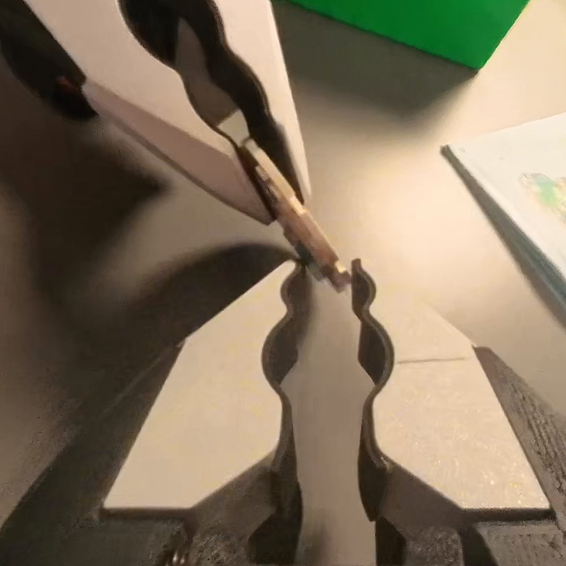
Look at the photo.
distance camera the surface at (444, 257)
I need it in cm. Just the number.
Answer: 20.1
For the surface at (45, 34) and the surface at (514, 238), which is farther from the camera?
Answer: surface at (514, 238)
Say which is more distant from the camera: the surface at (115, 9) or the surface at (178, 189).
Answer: surface at (178, 189)
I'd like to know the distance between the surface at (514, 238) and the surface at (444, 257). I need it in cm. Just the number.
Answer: 4.4
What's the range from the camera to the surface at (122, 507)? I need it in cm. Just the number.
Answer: 6.6
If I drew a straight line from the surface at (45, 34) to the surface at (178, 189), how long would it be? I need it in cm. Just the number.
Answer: 8.0
